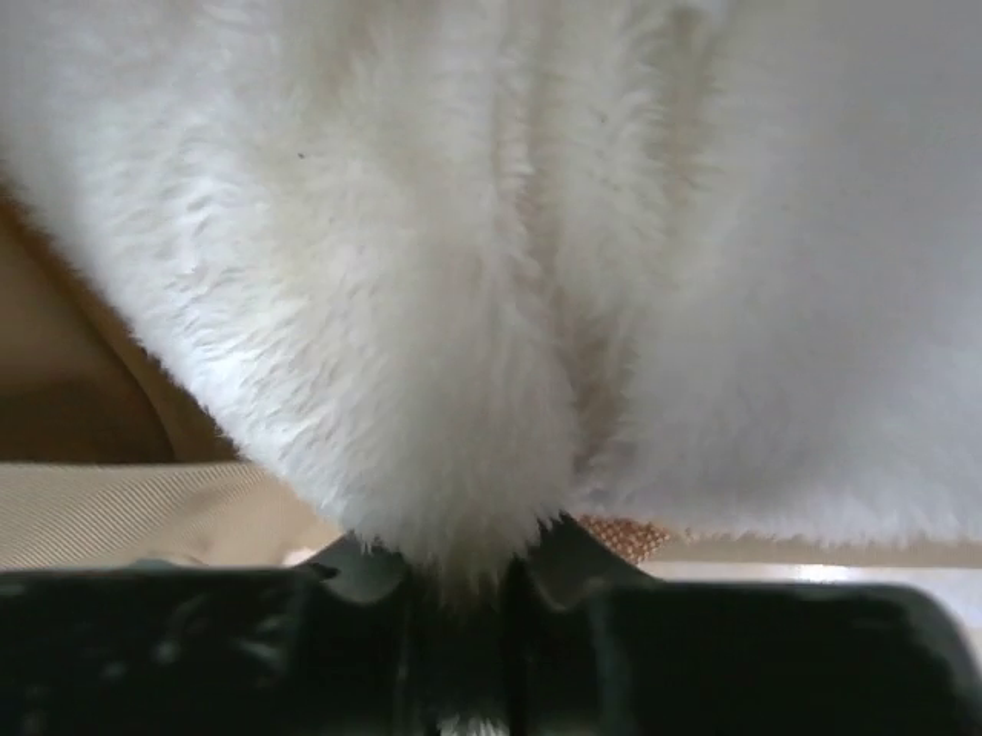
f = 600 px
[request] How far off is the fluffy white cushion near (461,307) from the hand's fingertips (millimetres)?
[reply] Something like 61 millimetres.
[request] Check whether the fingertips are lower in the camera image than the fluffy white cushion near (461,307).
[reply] Yes.
